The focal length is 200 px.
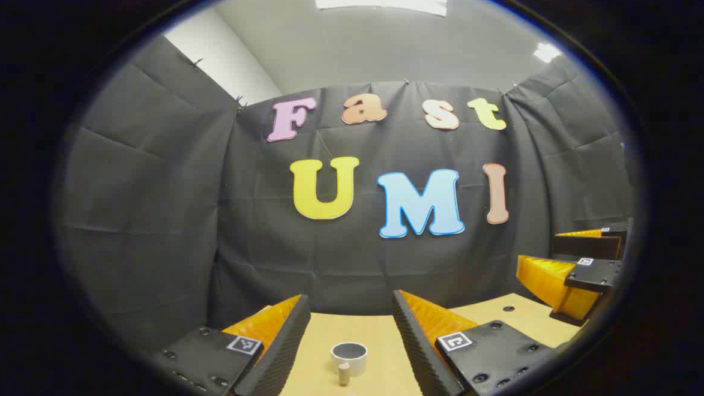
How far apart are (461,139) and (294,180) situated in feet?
2.792

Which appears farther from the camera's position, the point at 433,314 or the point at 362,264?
the point at 362,264

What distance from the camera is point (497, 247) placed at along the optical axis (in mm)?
656

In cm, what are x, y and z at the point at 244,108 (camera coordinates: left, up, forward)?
(71.5, 70.6, 102.3)

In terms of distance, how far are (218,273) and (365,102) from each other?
4.513ft

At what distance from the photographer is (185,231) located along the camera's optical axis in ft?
2.264

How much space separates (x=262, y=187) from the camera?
906 millimetres

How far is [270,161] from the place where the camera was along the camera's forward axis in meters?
0.932

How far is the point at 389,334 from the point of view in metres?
0.486

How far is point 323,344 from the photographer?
430 mm

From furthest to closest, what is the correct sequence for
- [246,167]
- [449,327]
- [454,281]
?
[246,167] > [454,281] > [449,327]

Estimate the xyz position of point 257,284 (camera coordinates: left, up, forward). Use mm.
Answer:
(480, -493, 798)

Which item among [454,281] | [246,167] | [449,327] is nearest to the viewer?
[449,327]

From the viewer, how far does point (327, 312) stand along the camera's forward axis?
2.373 feet

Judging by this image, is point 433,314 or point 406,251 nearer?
point 433,314

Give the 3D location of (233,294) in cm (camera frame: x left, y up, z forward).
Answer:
(67.0, -61.6, 80.1)

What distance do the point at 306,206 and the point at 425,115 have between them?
79.5cm

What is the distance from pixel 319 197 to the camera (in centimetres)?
84.9

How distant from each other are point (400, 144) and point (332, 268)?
705mm

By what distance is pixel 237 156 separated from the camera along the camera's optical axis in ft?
3.167

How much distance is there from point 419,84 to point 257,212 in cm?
123.9

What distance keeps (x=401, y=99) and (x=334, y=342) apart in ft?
4.178
